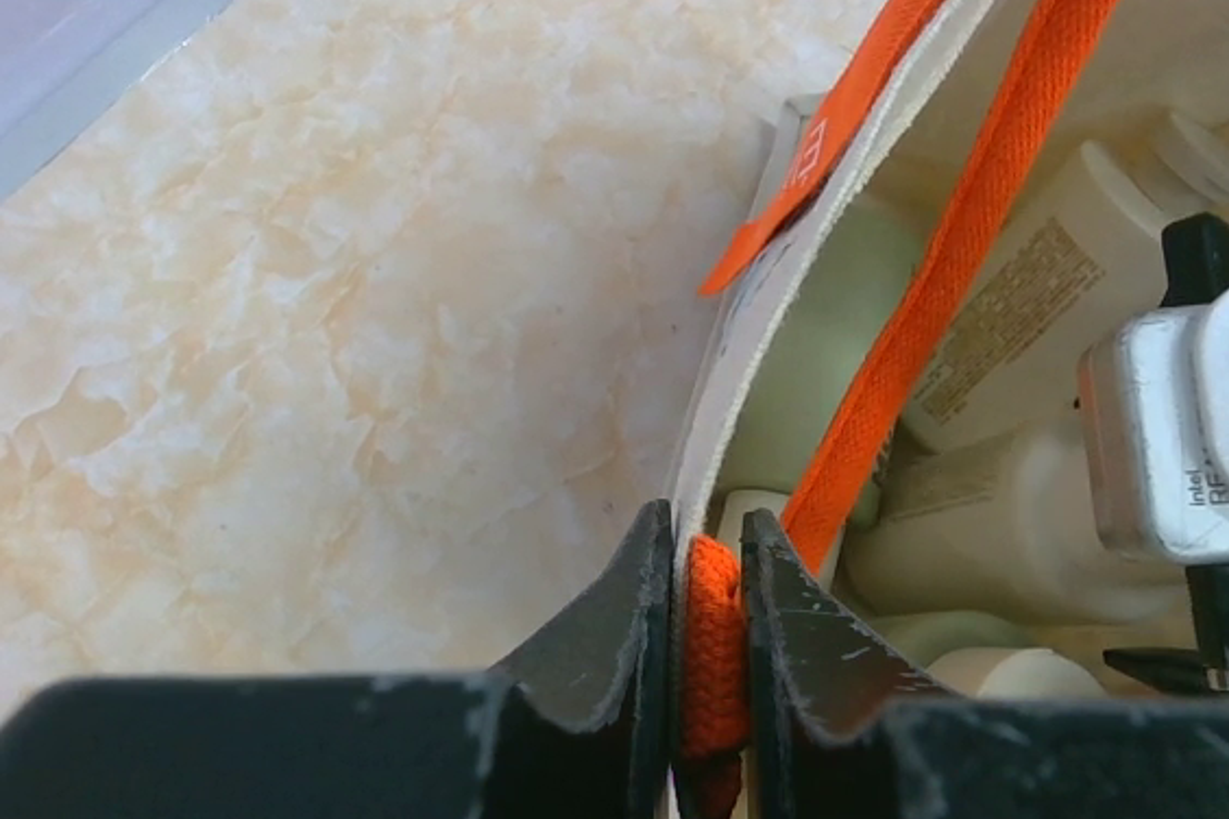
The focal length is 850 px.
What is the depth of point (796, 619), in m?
0.10
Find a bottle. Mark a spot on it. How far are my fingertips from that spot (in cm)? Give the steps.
Where the fingertips would meet: pixel (714, 531), depth ~ 14.9 cm
Bottle: pixel (1073, 269), depth ~ 30.3 cm
Ahead = object depth - fingertip depth = 30.3 - 14.9 = 15.4 cm
Right of the fingertips ~ 12.9 cm
Down from the fingertips ~ -7.4 cm
Straight-line distance = sqrt(ahead**2 + right**2 + down**2) = sqrt(15.4**2 + 12.9**2 + (-7.4)**2) = 21.4 cm
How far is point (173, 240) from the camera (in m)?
0.34
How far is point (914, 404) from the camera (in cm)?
36.2
